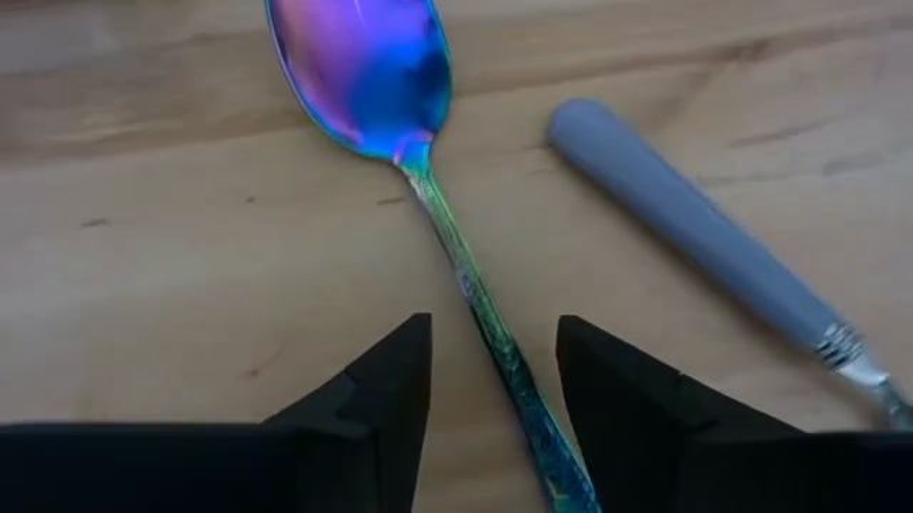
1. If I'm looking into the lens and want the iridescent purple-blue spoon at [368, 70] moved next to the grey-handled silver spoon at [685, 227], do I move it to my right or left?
Left.
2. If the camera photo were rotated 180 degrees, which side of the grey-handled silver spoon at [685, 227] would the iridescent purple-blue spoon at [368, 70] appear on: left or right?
Right.
